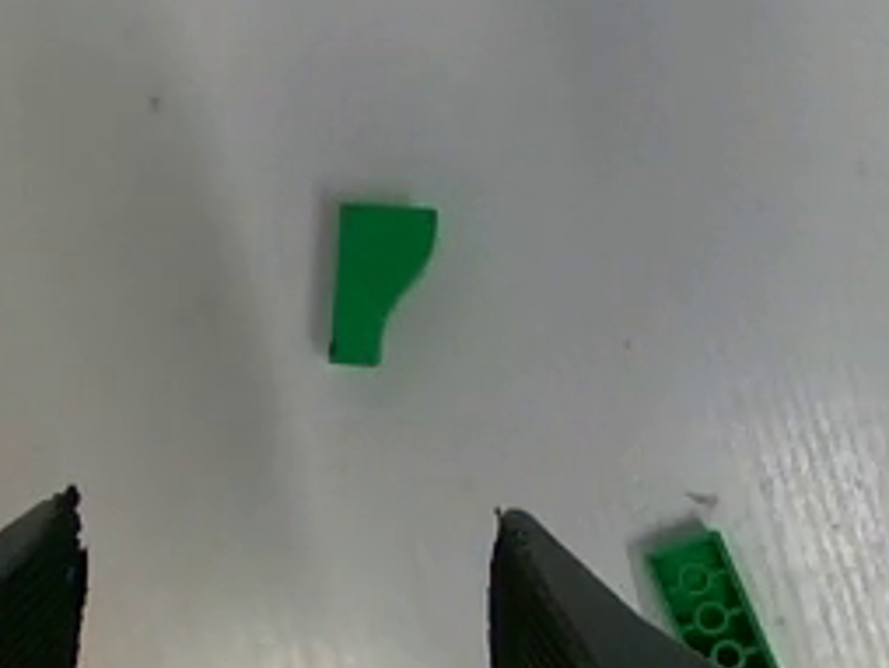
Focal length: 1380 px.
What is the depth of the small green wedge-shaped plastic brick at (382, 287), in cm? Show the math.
Physical size ≈ 3.1 cm
Edges: (379, 360), (386, 199)
Size in pixels = √((386 - 379)² + (360 - 199)²) = 161 px
Depth = focal length × physical size / size in pixels = 1380 × 3.1 / 161 = 26.6 cm
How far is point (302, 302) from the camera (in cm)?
28.2
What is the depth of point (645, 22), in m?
0.275
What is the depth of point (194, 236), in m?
0.283
